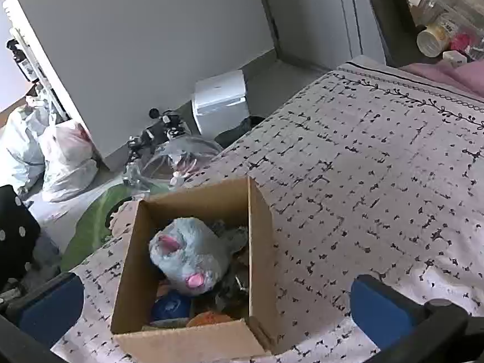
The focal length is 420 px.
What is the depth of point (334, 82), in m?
0.75
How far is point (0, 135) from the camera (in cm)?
230.6
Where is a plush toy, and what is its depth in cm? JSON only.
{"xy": [189, 252], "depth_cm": 46.0}
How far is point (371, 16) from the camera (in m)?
1.29
